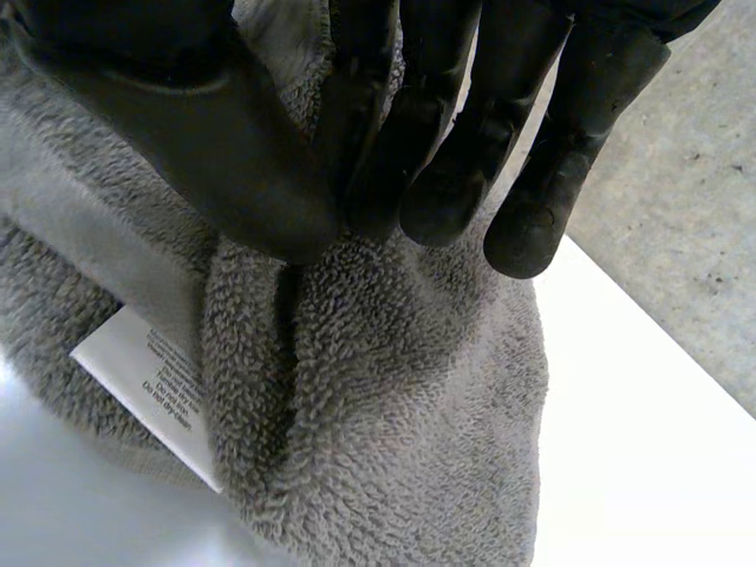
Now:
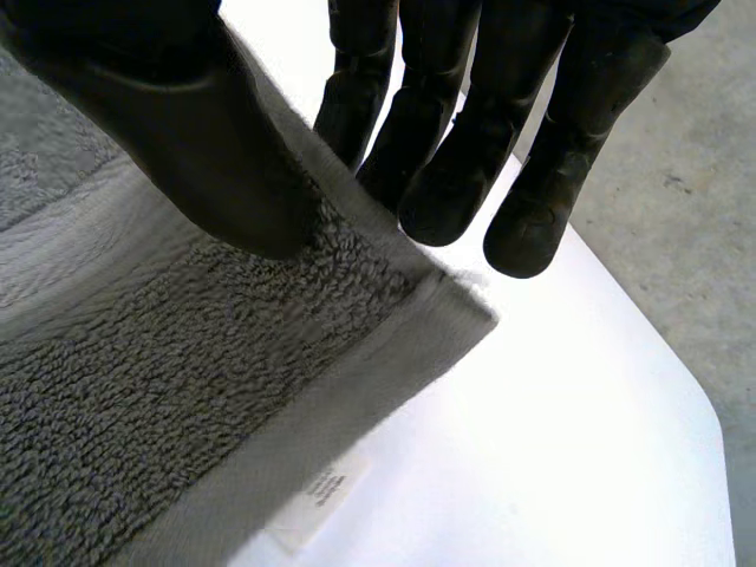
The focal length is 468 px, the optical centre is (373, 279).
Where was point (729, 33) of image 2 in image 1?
out of view
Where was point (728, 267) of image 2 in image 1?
out of view
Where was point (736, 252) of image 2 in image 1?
out of view
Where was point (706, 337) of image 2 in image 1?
out of view
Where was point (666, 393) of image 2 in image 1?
out of view
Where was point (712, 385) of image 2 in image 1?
out of view
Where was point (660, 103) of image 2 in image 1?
out of view
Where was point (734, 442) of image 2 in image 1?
out of view
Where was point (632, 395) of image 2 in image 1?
out of view
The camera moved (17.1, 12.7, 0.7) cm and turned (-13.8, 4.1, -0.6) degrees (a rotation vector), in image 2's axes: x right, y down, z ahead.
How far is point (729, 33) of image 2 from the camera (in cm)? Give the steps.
Same point in image 1: out of view, so can't triangulate
Estimated depth ≈ 41.1 cm
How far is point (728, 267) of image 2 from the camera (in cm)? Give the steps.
Same point in image 1: out of view, so can't triangulate
Estimated depth ≈ 47.0 cm
